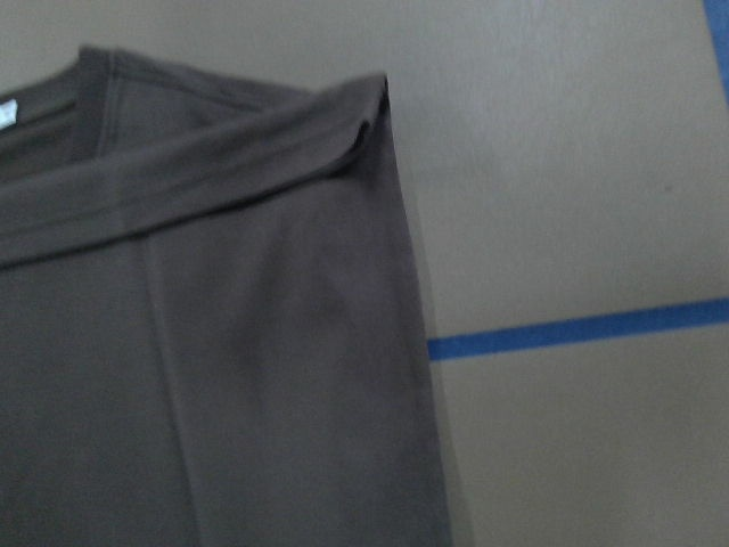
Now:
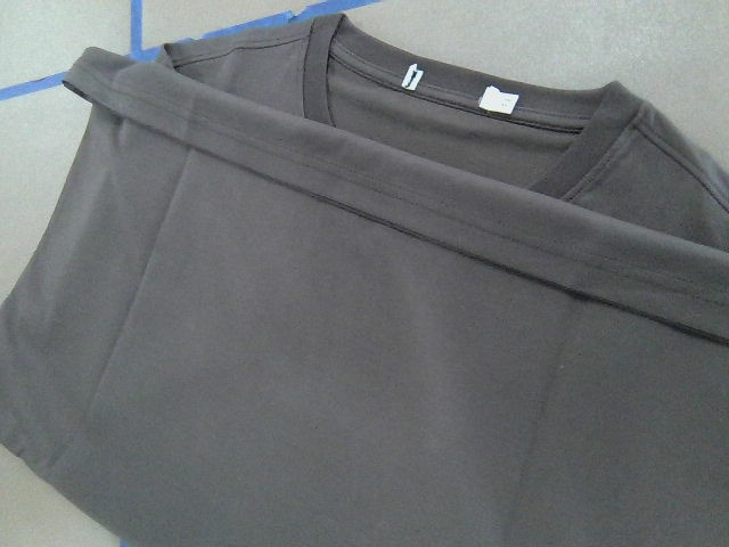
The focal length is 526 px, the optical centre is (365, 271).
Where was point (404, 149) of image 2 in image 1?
out of view
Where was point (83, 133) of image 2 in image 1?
out of view
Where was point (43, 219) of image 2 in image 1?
out of view
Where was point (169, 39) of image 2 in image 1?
out of view
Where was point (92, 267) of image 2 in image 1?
out of view
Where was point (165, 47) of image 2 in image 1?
out of view
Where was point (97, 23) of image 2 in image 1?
out of view
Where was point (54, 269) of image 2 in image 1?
out of view
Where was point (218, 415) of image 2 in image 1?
out of view
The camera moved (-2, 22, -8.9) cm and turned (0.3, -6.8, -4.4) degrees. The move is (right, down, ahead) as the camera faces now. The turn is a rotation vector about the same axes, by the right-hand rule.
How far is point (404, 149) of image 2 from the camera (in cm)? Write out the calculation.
Match in image 1: out of view, so can't triangulate
Estimated depth ~ 31.3 cm
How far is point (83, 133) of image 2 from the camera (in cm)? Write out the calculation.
Match in image 1: out of view, so can't triangulate
Estimated depth ~ 38.5 cm
